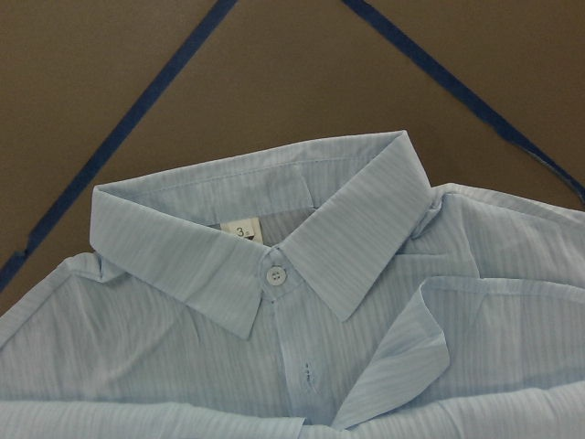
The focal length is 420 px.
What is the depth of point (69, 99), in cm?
27.6
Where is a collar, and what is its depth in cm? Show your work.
Pixel: (364, 182)
Edge pixels: (122, 268), (423, 212)
Apparent size = √((423 - 122)² + (268 - 212)²) = 306 px
True size ≈ 19.5 cm
Depth = focal length · true size / apparent size = 420 · 19.5 / 306 = 26.8 cm
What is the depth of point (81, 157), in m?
0.277
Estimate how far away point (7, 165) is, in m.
0.280
